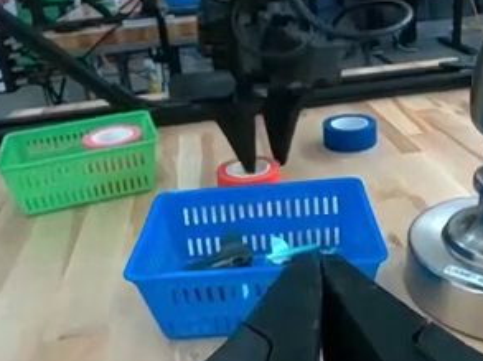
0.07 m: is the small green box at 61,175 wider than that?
Yep.
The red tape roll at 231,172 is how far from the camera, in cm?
52.4 cm.
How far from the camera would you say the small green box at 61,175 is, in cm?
50.4 cm.
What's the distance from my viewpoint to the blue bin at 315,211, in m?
0.407 m.
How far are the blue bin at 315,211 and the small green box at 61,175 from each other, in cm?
25.5 cm.
